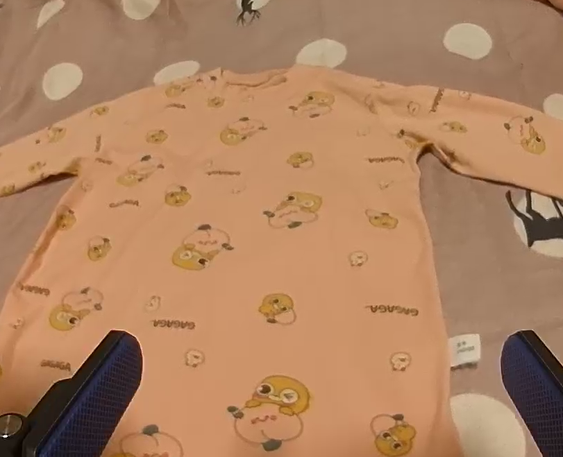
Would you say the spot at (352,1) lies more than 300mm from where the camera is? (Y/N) Y
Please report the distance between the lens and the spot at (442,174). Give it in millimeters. Around 341mm
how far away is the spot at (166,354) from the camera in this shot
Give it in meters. Around 0.261m
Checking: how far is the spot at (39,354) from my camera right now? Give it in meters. Around 0.266m
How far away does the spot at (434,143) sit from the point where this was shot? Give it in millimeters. Around 351mm
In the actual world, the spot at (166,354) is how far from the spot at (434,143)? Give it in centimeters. Around 27.3cm
